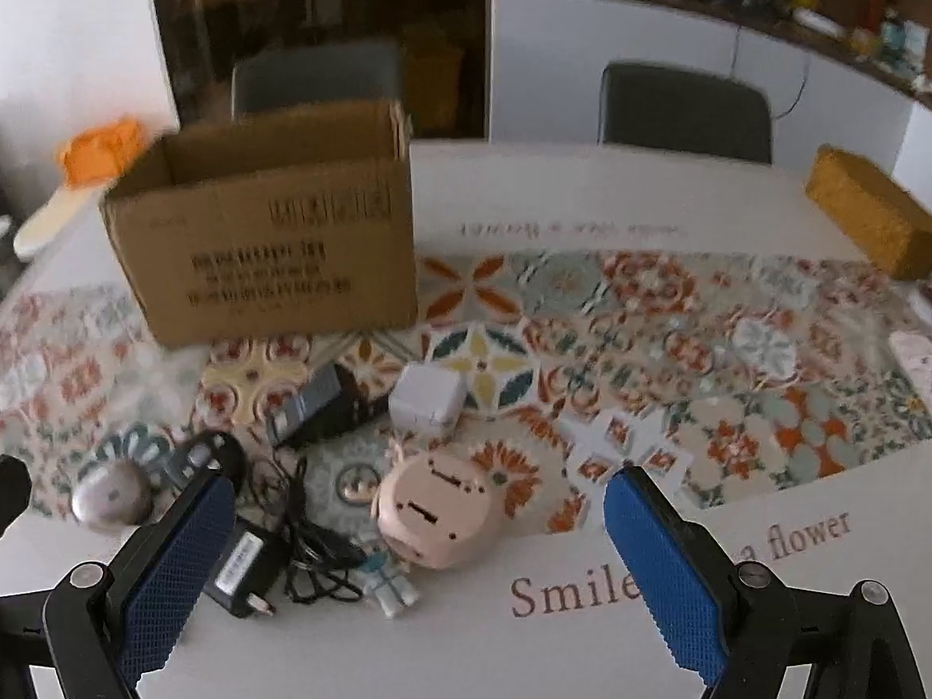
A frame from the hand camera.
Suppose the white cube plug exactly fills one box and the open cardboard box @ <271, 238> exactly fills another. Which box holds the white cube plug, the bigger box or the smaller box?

the smaller box

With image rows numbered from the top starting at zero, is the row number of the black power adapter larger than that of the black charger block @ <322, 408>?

yes

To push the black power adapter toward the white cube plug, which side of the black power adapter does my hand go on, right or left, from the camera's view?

left

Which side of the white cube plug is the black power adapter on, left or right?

left

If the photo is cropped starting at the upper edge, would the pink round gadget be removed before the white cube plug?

no

